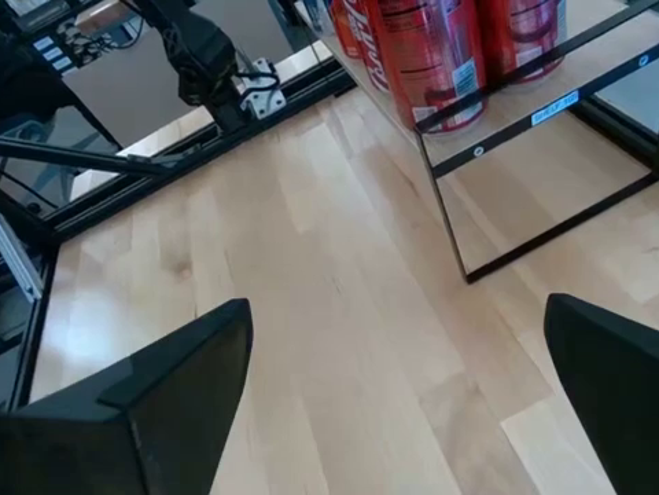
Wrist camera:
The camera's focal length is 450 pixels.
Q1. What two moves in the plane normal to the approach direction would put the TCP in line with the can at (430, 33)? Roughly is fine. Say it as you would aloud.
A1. three centimetres right, then eight centimetres up

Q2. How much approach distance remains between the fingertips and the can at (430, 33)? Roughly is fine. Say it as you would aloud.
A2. nineteen centimetres

